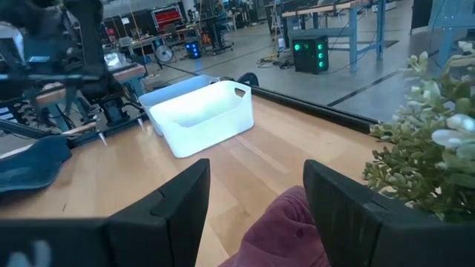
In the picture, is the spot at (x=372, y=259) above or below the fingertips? below
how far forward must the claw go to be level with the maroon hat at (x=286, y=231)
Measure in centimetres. 6.9 cm
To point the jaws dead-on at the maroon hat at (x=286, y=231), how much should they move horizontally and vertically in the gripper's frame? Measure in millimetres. 32 mm to the right and 97 mm down
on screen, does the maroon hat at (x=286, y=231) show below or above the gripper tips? below
